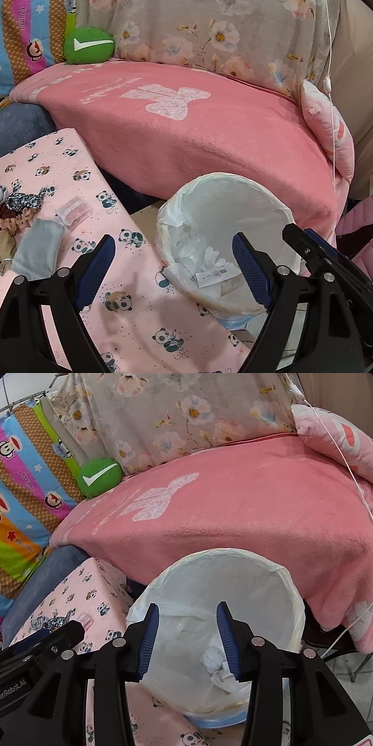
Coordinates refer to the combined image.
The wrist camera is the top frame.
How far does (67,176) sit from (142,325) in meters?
0.279

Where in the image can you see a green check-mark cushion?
(88, 46)

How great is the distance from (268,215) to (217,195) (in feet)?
0.384

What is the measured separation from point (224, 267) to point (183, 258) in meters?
0.107

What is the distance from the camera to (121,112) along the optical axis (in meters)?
0.389

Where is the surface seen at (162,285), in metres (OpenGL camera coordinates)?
(-0.028, -0.124, -0.195)

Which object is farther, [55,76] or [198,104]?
[55,76]

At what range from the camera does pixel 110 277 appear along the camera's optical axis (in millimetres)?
187

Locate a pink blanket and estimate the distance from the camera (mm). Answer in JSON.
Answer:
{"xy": [198, 138], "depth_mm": 365}

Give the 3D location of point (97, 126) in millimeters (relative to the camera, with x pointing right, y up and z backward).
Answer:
(-247, 169, -426)

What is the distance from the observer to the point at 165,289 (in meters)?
0.193

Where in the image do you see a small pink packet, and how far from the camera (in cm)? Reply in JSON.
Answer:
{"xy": [74, 211], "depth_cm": 21.9}

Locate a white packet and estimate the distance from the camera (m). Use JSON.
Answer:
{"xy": [216, 275], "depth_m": 0.393}

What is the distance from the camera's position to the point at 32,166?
27.2cm

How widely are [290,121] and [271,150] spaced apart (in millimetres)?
289

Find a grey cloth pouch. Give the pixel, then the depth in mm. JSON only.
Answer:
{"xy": [37, 250], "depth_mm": 158}

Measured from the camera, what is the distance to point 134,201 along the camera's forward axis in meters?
0.564

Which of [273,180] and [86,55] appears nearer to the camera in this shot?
[273,180]

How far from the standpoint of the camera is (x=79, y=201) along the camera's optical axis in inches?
9.11

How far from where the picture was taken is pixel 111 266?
0.648 ft

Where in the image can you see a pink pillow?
(327, 135)

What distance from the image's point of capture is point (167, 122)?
379 millimetres

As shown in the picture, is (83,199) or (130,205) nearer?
(83,199)
